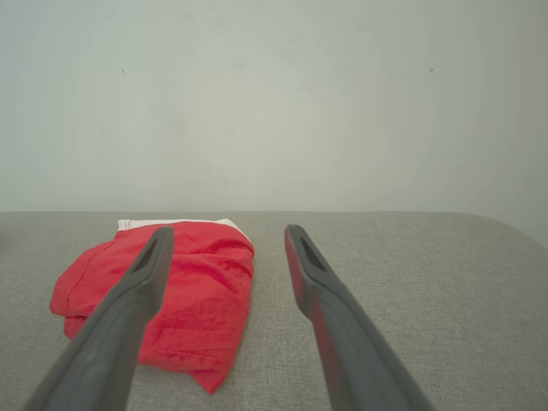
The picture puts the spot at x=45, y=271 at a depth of 0.311 m.
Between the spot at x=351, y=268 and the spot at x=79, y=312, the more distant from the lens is the spot at x=351, y=268.
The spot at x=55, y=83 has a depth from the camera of 0.574 m.
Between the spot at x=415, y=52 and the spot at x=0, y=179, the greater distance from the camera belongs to the spot at x=0, y=179.
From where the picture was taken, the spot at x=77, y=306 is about 0.207 m away.
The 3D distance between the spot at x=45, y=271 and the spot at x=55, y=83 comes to 0.483 m.
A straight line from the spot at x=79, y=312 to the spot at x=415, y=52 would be 0.617 m long.
